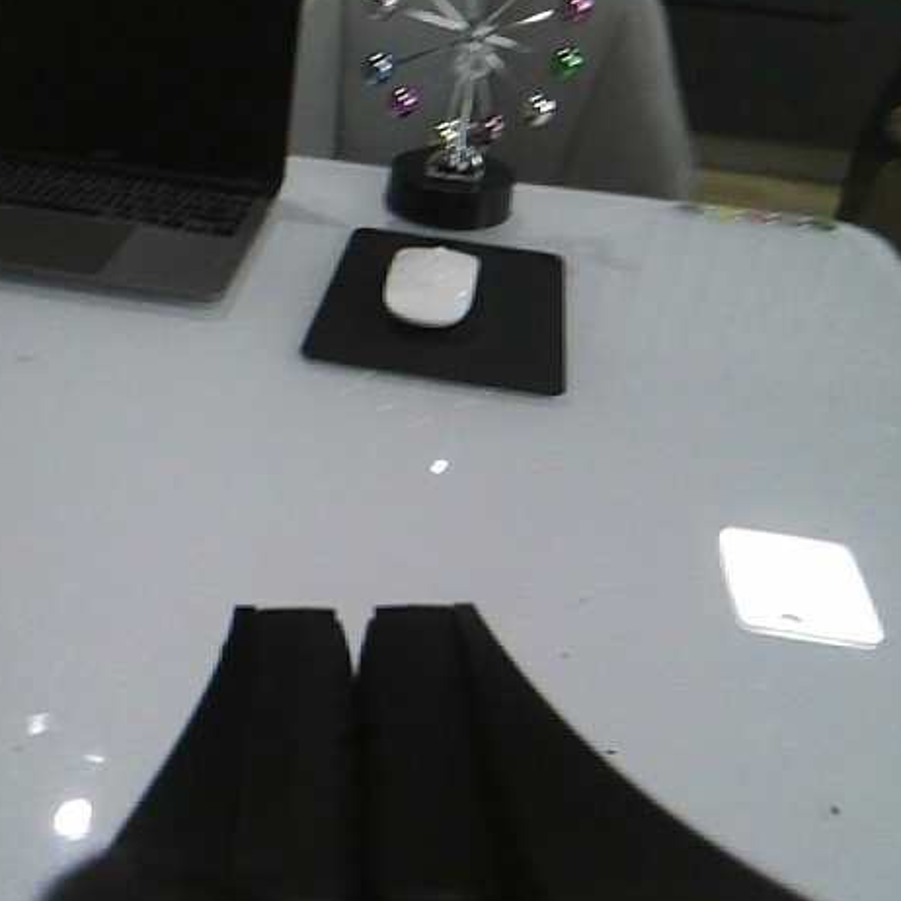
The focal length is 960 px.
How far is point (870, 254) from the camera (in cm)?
80.1
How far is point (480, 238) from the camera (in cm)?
77.0
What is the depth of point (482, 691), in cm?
9.7
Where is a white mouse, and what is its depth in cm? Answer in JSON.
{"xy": [430, 285], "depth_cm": 63.3}
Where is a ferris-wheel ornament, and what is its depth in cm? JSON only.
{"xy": [447, 184], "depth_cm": 77.2}
